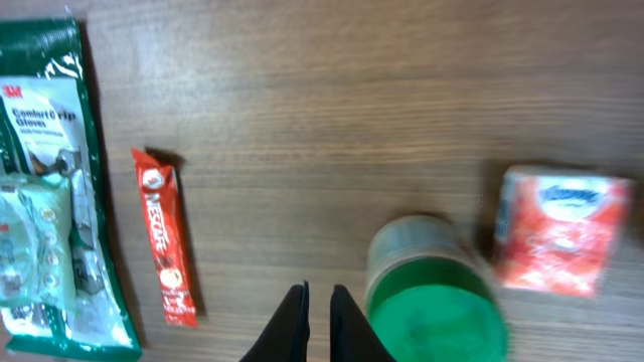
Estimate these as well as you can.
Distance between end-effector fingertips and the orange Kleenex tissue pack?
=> ~16.1 cm.
